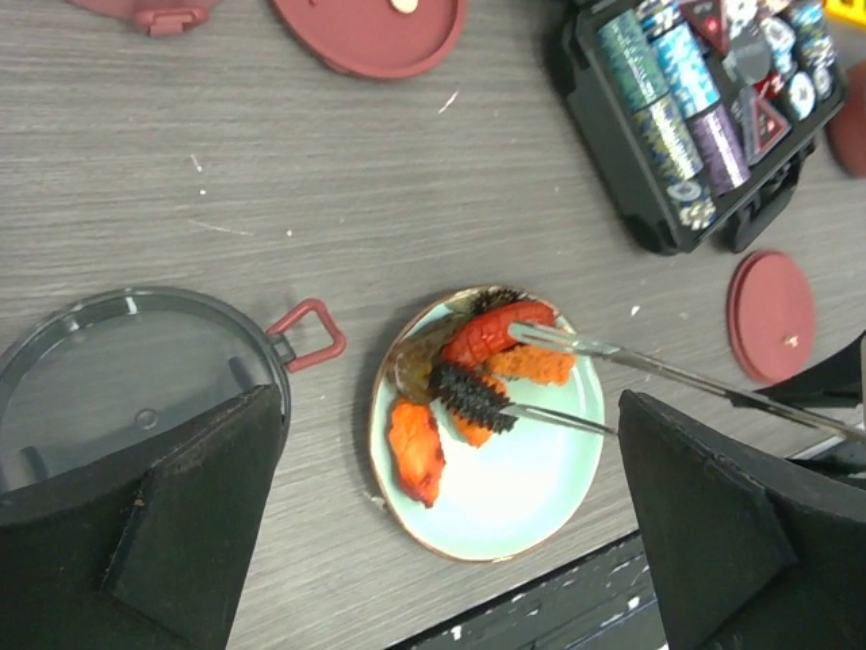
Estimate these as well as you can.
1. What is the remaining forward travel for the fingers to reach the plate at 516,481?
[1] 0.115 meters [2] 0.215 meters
1
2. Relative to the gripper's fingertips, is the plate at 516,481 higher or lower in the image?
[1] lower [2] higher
1
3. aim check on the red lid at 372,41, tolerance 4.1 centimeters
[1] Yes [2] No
2
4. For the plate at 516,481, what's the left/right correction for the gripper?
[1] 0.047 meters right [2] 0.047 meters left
1
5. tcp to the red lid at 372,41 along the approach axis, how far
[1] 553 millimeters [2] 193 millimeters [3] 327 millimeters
3
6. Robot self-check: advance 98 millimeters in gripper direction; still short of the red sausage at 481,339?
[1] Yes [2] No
1
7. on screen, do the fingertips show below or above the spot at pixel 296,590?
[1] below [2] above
2
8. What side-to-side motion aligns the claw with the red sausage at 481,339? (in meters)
0.018 meters right
